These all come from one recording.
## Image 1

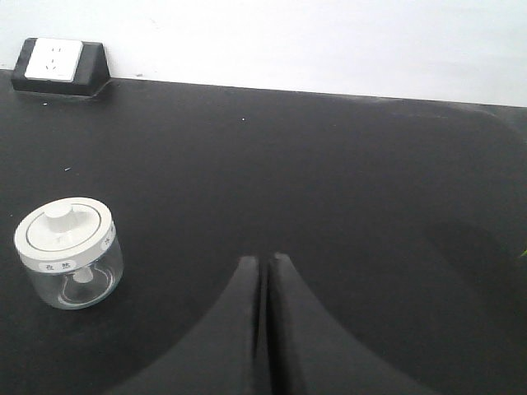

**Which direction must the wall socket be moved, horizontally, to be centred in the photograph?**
Right.

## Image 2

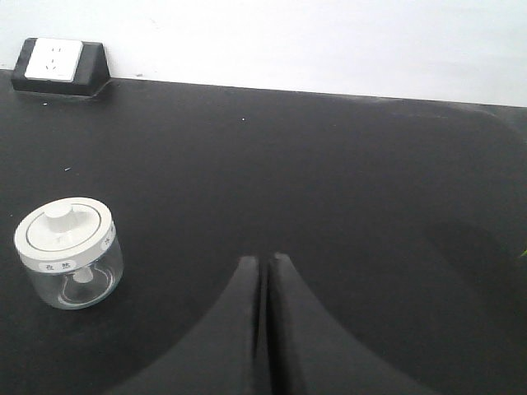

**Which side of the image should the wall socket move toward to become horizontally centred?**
Right.

